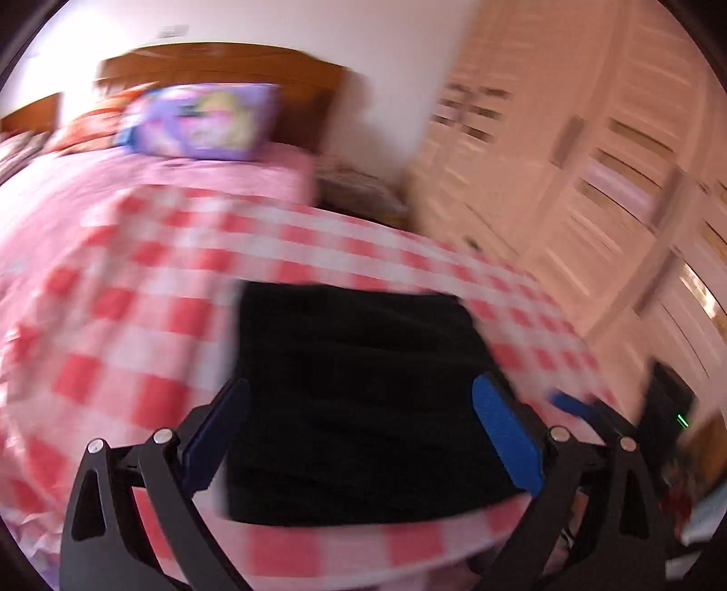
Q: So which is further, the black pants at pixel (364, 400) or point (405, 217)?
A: Point (405, 217) is further away.
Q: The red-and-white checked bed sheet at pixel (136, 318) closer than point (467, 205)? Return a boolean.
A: True
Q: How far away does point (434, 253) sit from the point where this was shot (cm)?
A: The camera is 61.8 cm from point (434, 253).
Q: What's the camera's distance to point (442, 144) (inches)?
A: 55.1 in.
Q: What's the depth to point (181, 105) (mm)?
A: That's 766 mm.
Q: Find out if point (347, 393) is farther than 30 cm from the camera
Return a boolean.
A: False
